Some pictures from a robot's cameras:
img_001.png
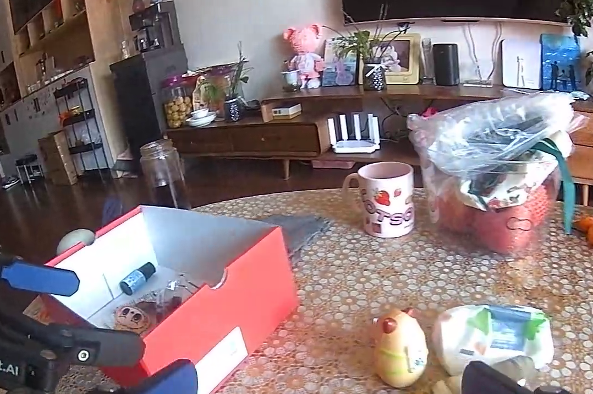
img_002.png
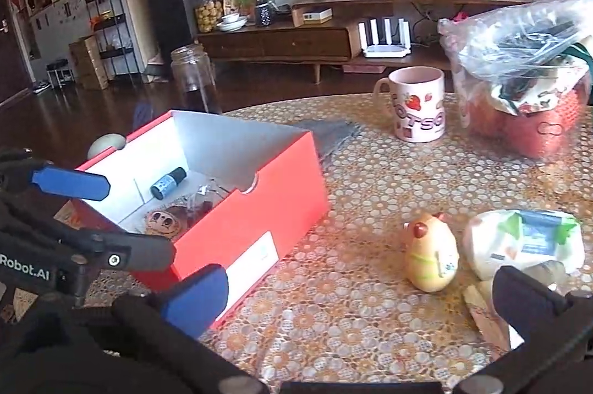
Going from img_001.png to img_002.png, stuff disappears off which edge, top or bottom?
Top.
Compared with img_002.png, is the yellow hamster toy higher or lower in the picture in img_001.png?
Lower.
